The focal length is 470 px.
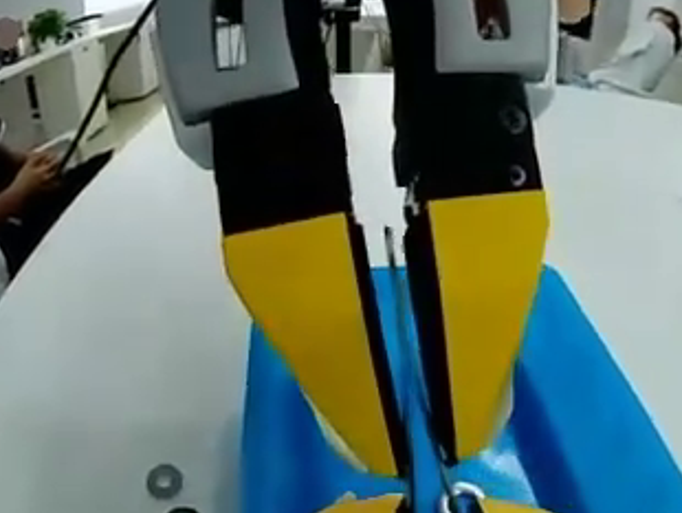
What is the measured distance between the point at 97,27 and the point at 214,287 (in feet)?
15.627

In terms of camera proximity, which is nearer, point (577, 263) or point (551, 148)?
point (577, 263)

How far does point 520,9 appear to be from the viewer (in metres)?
0.075

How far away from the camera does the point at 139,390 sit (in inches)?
8.04

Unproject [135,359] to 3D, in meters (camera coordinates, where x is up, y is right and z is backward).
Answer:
(-0.050, -0.109, -0.221)

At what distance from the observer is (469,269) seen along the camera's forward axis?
72mm

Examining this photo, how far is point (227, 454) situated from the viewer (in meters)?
0.175

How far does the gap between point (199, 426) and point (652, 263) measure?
0.299 meters

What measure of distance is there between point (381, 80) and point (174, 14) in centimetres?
66.3

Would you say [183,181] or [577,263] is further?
[183,181]

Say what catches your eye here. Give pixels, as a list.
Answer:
- thin tweezers [403,329]

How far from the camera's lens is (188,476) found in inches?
6.53

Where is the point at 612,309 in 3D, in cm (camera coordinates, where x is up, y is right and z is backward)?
(-2.9, 15.5, -23.4)

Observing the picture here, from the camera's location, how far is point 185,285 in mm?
271

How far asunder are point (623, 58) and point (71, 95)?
3.444 meters

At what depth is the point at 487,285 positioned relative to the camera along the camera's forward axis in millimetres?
72

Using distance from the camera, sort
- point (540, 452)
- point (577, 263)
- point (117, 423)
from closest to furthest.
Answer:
point (540, 452)
point (117, 423)
point (577, 263)

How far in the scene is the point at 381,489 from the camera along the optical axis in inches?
6.13
